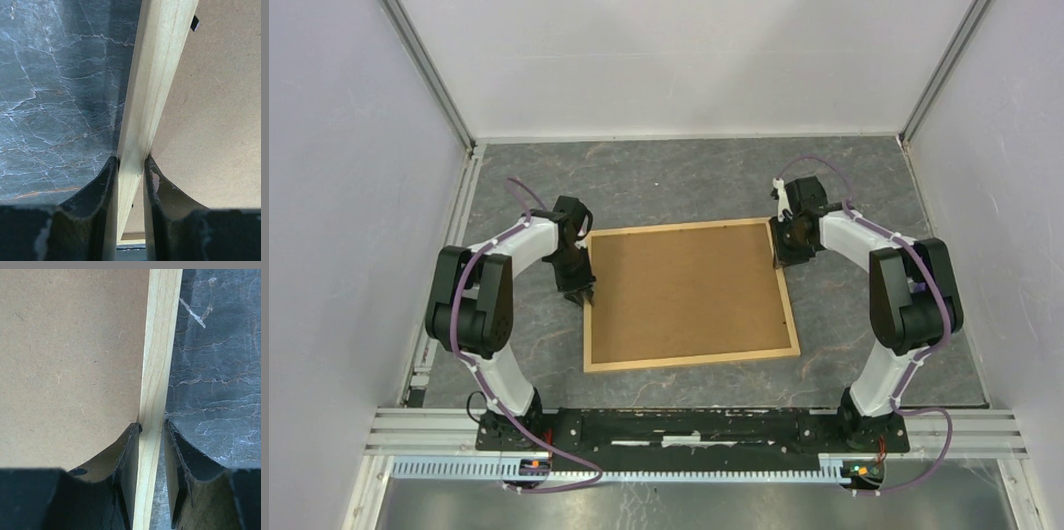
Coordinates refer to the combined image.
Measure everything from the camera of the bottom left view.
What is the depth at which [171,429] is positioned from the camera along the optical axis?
0.402ft

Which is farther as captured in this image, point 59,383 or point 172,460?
point 59,383

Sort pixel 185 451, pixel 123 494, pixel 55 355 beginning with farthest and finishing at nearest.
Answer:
pixel 55 355 > pixel 185 451 > pixel 123 494

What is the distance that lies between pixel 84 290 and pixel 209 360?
0.258ft

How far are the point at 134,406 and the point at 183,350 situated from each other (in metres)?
0.047

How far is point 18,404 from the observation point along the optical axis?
170 millimetres

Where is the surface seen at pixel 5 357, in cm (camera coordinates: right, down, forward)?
(-7.7, -2.6, 15.4)

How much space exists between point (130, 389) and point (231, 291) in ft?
0.255

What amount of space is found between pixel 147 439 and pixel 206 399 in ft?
0.151

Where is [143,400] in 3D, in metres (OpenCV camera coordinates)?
(0.008, 0.000, 0.141)

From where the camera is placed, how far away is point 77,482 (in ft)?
0.135

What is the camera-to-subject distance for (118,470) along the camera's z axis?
74mm

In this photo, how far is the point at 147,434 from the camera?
151 mm

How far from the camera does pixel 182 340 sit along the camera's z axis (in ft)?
0.438

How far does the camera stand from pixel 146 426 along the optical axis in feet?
0.486

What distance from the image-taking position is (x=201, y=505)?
0.049m

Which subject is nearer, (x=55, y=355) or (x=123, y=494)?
(x=123, y=494)
